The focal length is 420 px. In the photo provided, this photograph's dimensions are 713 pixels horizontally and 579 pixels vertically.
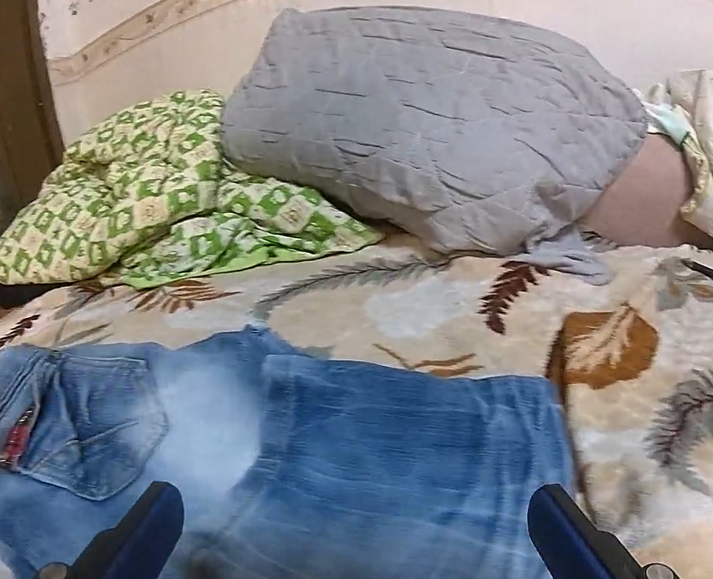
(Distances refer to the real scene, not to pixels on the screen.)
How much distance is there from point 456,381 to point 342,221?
1.118ft

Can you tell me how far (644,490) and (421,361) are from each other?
189 mm

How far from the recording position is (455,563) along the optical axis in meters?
0.138

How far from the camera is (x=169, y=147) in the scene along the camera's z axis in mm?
615

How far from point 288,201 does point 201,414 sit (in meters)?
0.371

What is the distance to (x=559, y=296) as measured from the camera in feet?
1.217

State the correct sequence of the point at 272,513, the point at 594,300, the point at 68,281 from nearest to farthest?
1. the point at 272,513
2. the point at 594,300
3. the point at 68,281

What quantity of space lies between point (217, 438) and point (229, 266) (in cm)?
34.3

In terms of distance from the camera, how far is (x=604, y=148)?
0.442 meters

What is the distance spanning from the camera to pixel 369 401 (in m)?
0.213

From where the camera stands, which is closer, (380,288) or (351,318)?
(351,318)

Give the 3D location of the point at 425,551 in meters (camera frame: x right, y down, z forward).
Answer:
(0.029, 0.107, 0.146)

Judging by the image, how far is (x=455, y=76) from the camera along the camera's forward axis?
46.6cm

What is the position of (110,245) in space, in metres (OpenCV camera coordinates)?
(-0.337, -0.074, 0.506)

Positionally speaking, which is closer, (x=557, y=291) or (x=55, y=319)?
(x=557, y=291)

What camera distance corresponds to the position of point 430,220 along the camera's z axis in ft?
1.472

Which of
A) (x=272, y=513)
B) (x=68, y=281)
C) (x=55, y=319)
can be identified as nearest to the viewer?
(x=272, y=513)

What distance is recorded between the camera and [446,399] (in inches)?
8.19

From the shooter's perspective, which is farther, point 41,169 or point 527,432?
point 41,169

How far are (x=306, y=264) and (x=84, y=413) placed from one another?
32.5 centimetres

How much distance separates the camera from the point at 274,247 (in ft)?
1.781

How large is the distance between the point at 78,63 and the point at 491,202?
1.330 metres

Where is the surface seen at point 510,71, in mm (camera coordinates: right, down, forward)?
(188, -279, 445)
